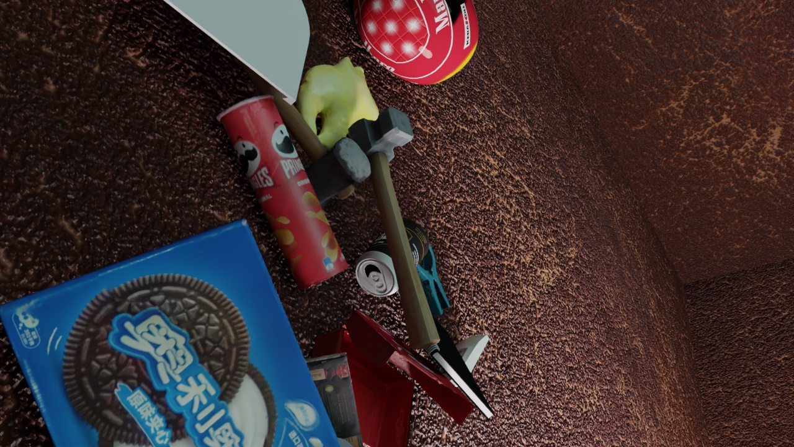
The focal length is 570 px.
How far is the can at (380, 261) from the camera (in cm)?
84.2
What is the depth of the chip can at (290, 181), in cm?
69.7
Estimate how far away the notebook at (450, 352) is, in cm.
82.3
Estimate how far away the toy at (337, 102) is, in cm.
86.1
